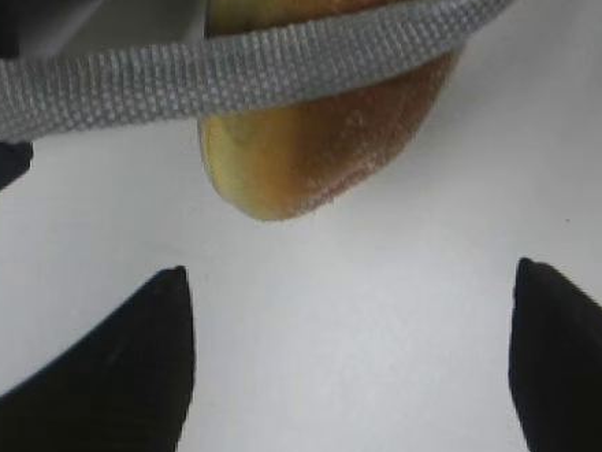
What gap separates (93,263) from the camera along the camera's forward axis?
9.82 inches

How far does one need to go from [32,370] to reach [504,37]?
0.205 metres

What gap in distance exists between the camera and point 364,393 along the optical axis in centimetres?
22.6

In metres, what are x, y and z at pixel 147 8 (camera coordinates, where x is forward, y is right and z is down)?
(0.225, -0.051, -0.072)

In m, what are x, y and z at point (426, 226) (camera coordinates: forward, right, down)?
(0.212, 0.040, 0.000)

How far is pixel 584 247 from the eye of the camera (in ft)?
0.649

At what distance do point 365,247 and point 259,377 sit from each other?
5.9 cm

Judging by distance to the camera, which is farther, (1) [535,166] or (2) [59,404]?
(1) [535,166]

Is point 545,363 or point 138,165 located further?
point 138,165

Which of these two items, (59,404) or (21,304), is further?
(21,304)

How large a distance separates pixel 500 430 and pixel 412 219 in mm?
72

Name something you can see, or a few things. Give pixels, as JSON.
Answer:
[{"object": "strap", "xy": [259, 60]}]

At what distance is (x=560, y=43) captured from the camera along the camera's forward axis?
0.191 meters

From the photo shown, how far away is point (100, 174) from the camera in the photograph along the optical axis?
0.243 meters

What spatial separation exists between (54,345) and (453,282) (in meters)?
0.148

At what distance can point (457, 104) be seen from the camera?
20.2 cm

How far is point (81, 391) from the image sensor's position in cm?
8.4

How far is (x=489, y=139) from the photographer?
0.661 feet
